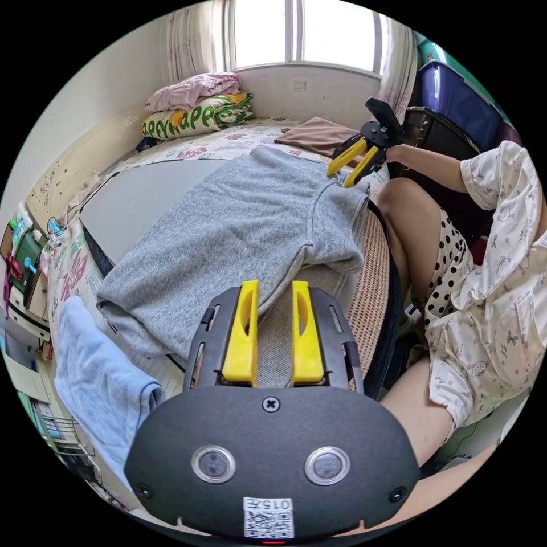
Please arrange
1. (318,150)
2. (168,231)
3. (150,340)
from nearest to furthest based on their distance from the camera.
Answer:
(150,340) → (168,231) → (318,150)

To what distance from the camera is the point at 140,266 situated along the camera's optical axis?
0.771ft

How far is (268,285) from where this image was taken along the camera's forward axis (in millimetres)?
201

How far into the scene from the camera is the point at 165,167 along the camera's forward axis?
1.792ft

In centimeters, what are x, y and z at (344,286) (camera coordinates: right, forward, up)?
(11.6, 25.9, -1.3)

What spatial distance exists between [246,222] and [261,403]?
27.1 centimetres

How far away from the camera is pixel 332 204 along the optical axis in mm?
295

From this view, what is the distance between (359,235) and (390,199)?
9.99 inches

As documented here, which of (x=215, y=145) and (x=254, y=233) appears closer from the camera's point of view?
(x=254, y=233)

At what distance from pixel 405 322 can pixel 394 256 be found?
33.9 cm

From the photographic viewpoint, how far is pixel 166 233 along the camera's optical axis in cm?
28.7

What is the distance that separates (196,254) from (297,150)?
2.243 ft

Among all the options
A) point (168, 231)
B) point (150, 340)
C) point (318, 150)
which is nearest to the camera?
point (150, 340)

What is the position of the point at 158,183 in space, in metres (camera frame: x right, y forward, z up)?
(-0.470, 0.463, 0.377)

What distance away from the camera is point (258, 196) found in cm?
31.6

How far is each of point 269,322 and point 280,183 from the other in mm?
312

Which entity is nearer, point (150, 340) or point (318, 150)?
point (150, 340)

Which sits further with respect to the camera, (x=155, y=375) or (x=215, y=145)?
(x=215, y=145)

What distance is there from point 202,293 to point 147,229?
1.006ft

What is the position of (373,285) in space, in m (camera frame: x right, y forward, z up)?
(0.190, 0.279, -0.014)

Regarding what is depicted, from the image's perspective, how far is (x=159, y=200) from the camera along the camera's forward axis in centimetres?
39.7

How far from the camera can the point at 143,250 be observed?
25.3 centimetres

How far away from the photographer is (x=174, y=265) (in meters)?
0.241
